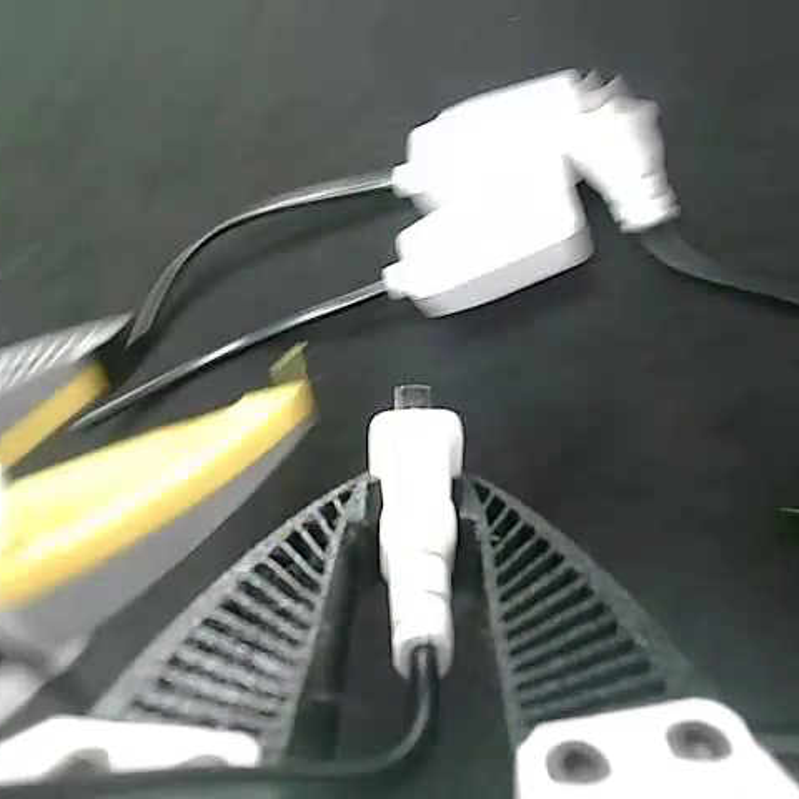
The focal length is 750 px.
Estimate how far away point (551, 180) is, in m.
0.23
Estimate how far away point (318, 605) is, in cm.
9.9
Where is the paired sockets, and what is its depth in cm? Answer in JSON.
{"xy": [505, 190], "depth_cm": 22.9}
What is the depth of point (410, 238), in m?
0.24
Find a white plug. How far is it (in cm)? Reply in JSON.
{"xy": [416, 451], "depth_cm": 13.1}
